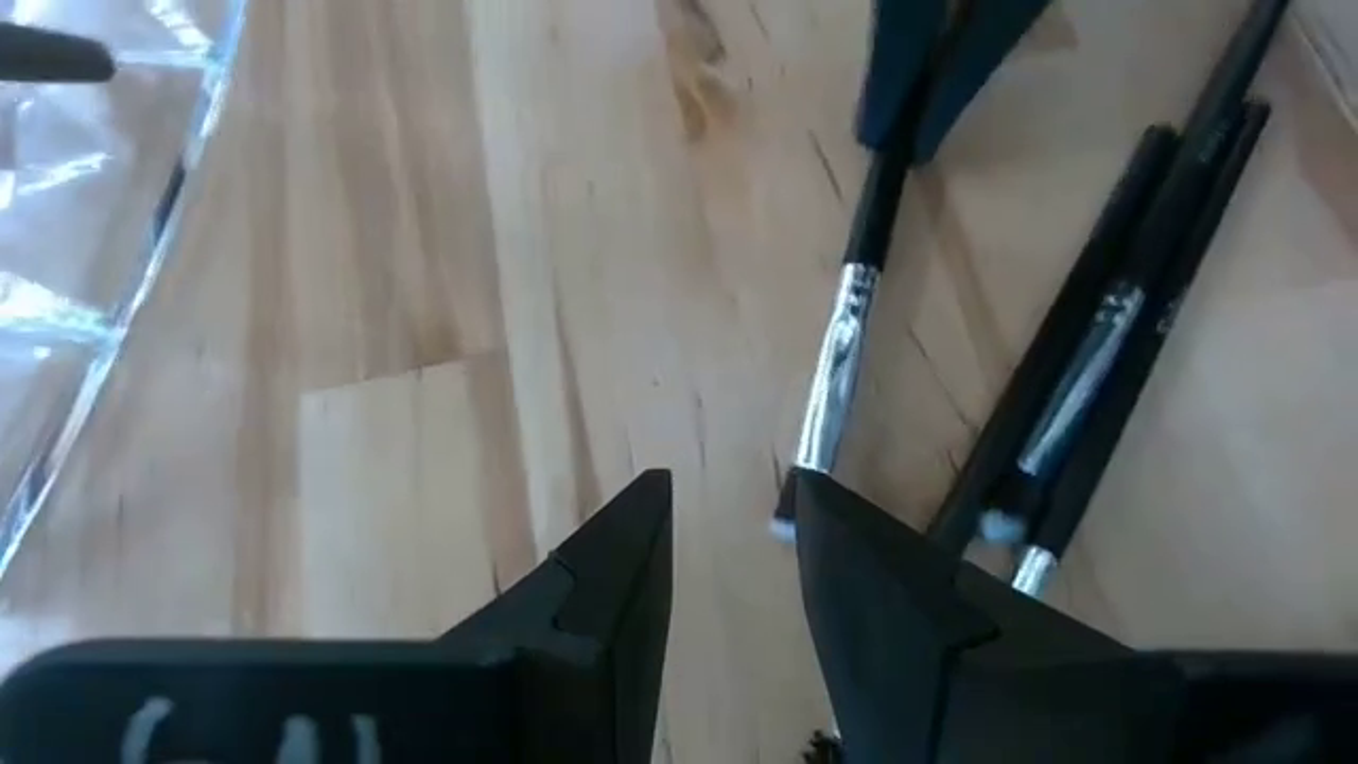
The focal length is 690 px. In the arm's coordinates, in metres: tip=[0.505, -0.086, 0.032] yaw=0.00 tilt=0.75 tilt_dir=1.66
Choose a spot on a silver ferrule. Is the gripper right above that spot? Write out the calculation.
Silver ferrule: pixel (1125, 300)
Going straight down, the gripper lands at: (747, 526)
Offset right in the picture ≈ 0.071 m
Offset up in the picture ≈ 0.038 m
Picture right, in the arm's axes = (cos(yaw), sin(yaw)) = (cos(0.00), sin(0.00)) = (1.000, 0.000)
Picture up, in the arm's axes = (-sin(yaw), cos(yaw)) = (0.000, 1.000)
Move = offset right * picture right + offset up * picture up = 0.071 * (1.000, 0.000) + 0.038 * (0.000, 1.000) = (0.071, 0.038) m
New position = tip + move = (0.505, -0.086) + (0.071, 0.038) = (0.576, -0.048) m
Distance to move = sqrt(0.071^2 + 0.038^2) = 0.081 m
Lined up (within 0.02 m)? 0.081 >= 0.02, so no
